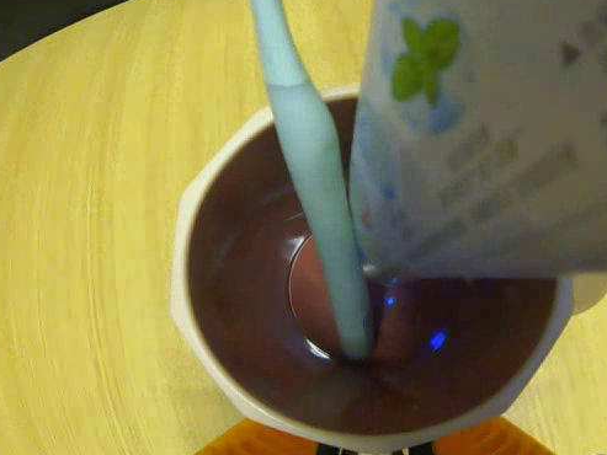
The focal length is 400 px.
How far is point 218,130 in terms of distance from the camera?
31.7 cm

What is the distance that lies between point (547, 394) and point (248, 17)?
47.2 centimetres

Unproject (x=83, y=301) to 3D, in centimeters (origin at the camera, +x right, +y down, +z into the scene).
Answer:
(-18.5, 6.8, 28.4)

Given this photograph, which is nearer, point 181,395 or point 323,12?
point 181,395

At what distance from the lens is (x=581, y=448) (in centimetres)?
19.4

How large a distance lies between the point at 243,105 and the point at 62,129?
0.202m

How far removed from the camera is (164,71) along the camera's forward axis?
0.347 meters

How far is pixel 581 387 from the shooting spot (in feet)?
0.688

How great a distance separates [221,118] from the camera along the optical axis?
32.1 cm

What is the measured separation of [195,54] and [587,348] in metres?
0.453

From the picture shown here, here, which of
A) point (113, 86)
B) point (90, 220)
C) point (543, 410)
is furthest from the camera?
point (113, 86)

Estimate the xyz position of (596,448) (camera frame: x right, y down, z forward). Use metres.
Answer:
(0.211, 0.199, 0.192)

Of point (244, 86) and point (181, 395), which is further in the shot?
point (244, 86)

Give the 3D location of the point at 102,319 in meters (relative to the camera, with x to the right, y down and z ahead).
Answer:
(-0.163, 0.081, 0.278)

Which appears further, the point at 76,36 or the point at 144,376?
the point at 76,36

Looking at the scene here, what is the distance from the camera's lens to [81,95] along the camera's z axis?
35.4 cm

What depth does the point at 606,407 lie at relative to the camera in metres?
0.202

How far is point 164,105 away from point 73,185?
0.388 feet

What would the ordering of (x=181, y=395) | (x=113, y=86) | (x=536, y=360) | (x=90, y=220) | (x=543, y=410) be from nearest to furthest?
(x=536, y=360) < (x=543, y=410) < (x=181, y=395) < (x=90, y=220) < (x=113, y=86)

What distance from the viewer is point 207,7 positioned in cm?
37.4

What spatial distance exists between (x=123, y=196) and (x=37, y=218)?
105mm

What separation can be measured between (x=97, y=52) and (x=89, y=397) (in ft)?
1.321

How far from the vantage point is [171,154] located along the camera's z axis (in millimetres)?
315
